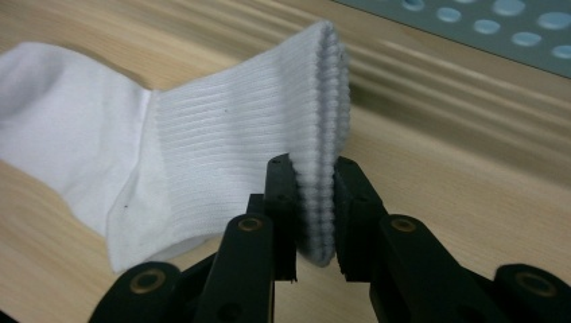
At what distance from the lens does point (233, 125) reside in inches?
5.59

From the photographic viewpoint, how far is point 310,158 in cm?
9.4

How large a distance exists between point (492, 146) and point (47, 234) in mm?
256

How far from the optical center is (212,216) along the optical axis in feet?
0.511

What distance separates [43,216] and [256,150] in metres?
0.154

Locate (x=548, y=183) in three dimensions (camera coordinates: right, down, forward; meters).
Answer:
(0.119, 0.010, 0.132)

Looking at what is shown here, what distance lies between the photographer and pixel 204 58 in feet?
0.537

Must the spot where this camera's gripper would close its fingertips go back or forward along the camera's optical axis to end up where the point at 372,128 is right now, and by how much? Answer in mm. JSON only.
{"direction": "forward", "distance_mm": 34}

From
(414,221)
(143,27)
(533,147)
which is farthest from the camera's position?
(143,27)

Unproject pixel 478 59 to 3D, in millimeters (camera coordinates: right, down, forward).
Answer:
(92, -48, 138)

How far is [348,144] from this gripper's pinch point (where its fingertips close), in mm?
45

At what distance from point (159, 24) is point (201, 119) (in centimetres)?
6.5

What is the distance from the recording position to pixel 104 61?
6.92 inches

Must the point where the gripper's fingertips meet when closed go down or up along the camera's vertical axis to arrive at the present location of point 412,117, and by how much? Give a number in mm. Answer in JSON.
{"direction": "up", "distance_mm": 28}

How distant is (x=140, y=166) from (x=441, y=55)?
0.560 feet

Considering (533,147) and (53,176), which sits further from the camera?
(53,176)

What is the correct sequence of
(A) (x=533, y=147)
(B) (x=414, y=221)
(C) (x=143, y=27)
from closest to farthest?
(B) (x=414, y=221), (A) (x=533, y=147), (C) (x=143, y=27)

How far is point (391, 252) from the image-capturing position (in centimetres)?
6.3

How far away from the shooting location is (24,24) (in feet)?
0.613

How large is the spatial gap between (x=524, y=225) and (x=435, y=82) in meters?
0.077

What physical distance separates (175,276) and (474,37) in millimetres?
147

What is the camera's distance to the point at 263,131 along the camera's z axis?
0.415ft

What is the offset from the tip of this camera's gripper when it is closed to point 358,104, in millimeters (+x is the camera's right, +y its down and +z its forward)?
(28, -35, 35)

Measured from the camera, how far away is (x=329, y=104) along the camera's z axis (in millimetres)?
96

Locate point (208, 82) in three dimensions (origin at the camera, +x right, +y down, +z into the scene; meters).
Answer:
(-0.040, -0.041, 0.153)

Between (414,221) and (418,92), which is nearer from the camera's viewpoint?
(414,221)

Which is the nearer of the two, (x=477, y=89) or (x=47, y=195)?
(x=477, y=89)
